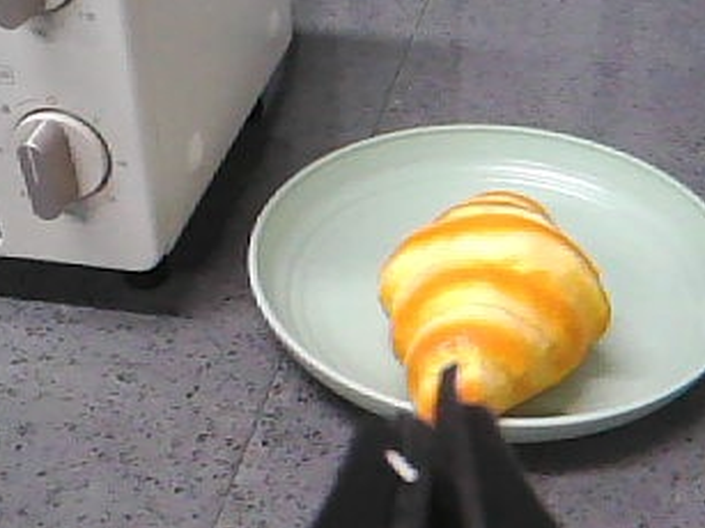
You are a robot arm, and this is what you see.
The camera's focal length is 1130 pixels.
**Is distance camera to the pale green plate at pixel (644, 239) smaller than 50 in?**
yes

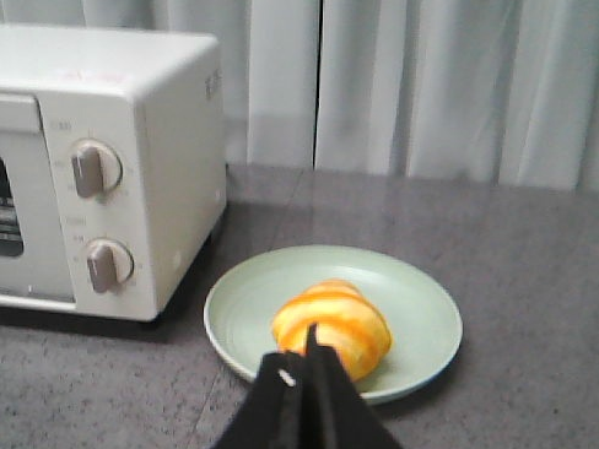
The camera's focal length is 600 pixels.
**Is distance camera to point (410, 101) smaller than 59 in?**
yes

